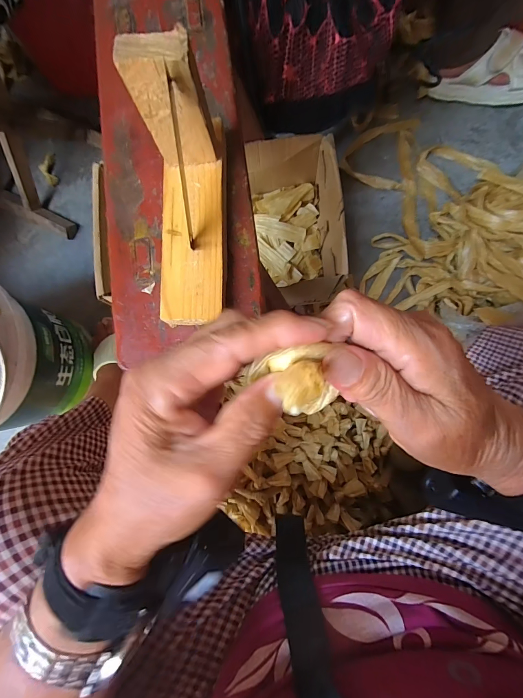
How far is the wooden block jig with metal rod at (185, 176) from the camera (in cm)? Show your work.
Opposite edges: (157, 32), (210, 322)
Physical size ≈ 18.6 cm
Apparent size = sqrt((210 - 157)^2 + (322 - 32)^2) = 295 px
Focal length ≈ 320 px
Distance from the camera = focal length * physical size / apparent size = 320 * 18.6 / 295 = 20.2 cm
